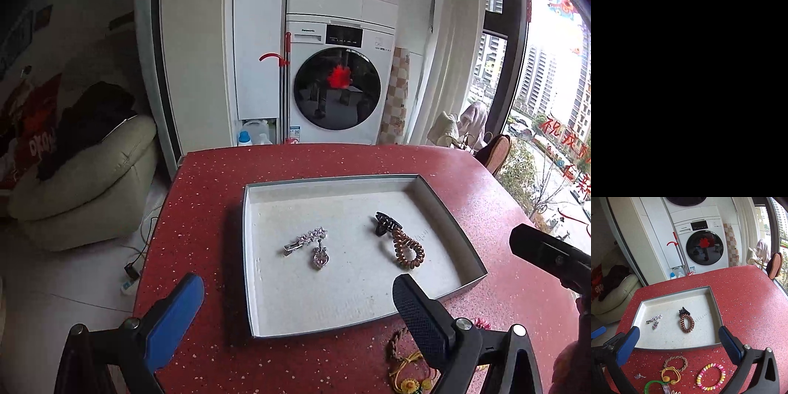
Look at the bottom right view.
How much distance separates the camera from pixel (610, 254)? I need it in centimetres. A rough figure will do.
104 centimetres
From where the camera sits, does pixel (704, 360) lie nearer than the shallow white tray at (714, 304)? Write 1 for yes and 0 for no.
1
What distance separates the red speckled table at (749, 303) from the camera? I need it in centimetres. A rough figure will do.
27 centimetres
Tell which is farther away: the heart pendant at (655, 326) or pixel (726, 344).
the heart pendant at (655, 326)
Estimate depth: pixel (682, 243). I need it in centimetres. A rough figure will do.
105 centimetres
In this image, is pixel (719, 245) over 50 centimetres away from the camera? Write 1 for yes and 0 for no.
1
